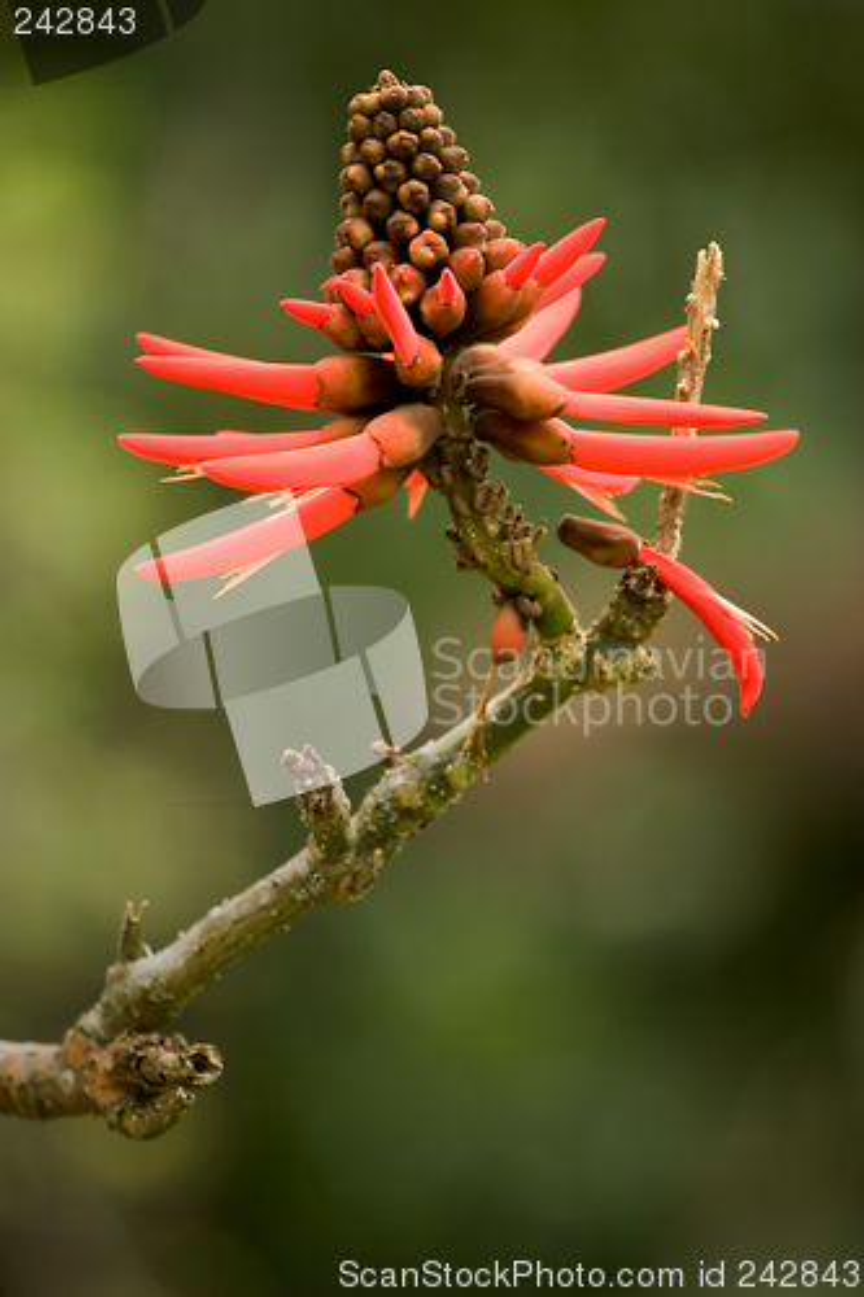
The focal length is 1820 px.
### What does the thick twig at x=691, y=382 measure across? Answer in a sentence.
The thick twig at x=691, y=382 measures 0.5 cm across.

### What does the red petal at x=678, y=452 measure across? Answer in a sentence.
The red petal at x=678, y=452 measures 0.7 cm across.

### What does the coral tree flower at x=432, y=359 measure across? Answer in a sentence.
The coral tree flower at x=432, y=359 measures 10.5 cm across.

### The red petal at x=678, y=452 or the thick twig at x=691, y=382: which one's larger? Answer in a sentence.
Comparing the red petal at x=678, y=452 and the thick twig at x=691, y=382, the one that measures more along its longest axis is the thick twig.

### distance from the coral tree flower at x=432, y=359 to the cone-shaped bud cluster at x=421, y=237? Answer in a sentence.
The vector from the coral tree flower at x=432, y=359 to the cone-shaped bud cluster at x=421, y=237 has a length of 2.3 cm.

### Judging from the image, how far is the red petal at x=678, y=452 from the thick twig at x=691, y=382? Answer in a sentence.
The distance separating the red petal at x=678, y=452 and the thick twig at x=691, y=382 is roughly 6.4 cm.

